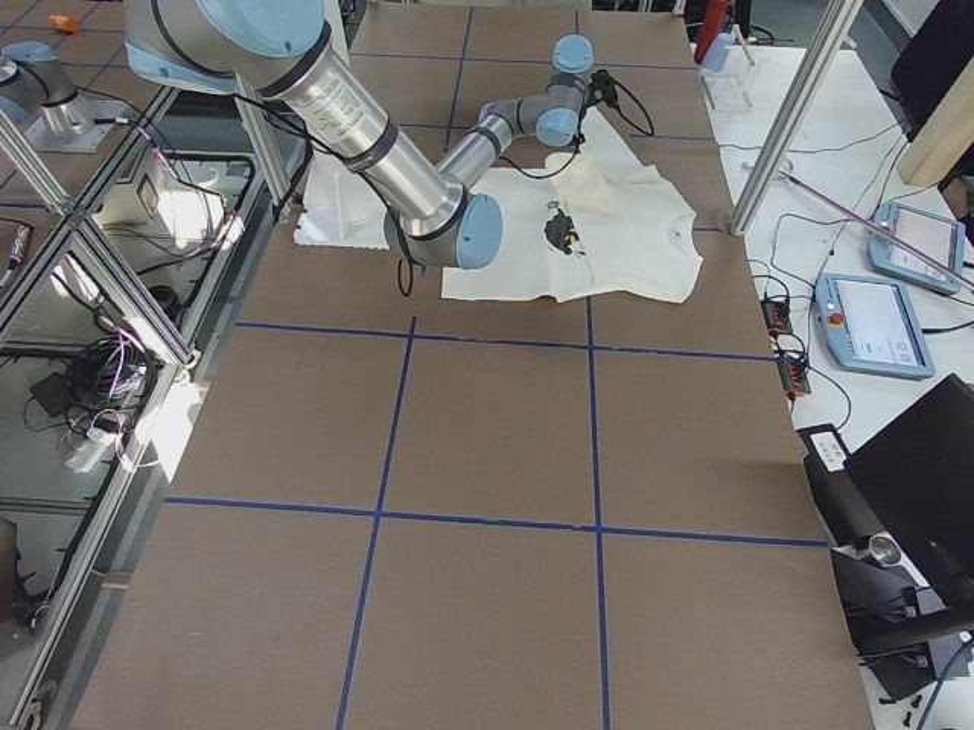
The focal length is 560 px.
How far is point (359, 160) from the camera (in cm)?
73.3
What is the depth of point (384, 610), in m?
0.929
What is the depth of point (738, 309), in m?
1.301
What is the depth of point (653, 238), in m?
1.432
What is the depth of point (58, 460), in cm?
185.5
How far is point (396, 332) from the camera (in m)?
1.259
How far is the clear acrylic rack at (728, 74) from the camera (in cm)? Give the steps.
Physical span ≈ 23.7 cm
Edges: (728, 38), (728, 110)
Span in the image = 110 - 38 = 72 px
Depth = focal length × physical span / span in the image = 560 × 23.7 / 72 = 184.3 cm
